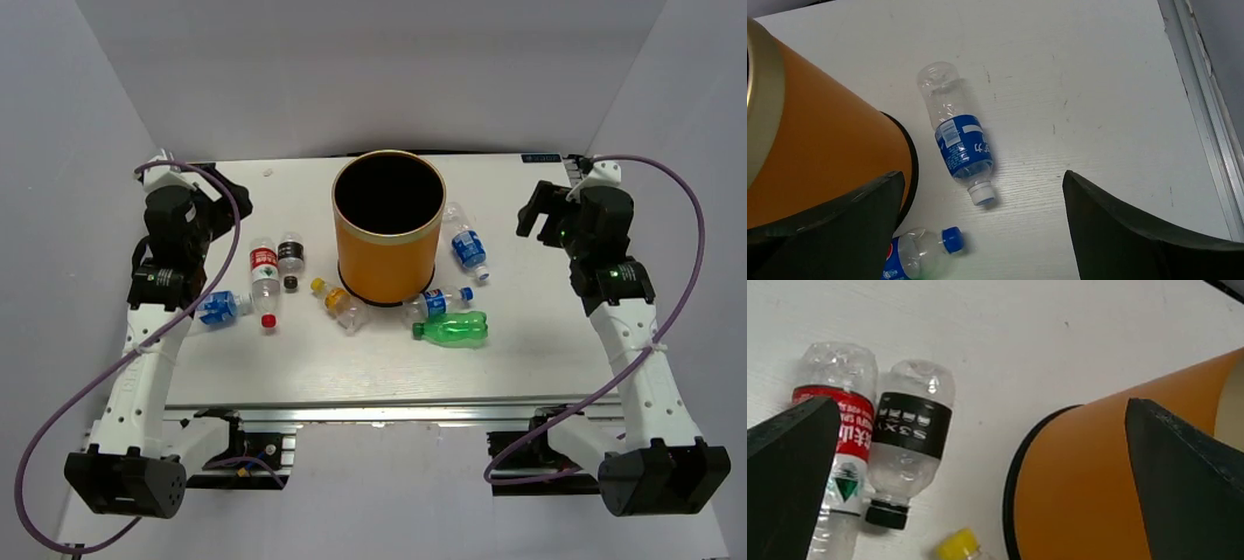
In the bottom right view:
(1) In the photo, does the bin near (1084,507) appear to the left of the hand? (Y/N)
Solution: N
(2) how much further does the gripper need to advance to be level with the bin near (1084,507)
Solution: About 3.0 in
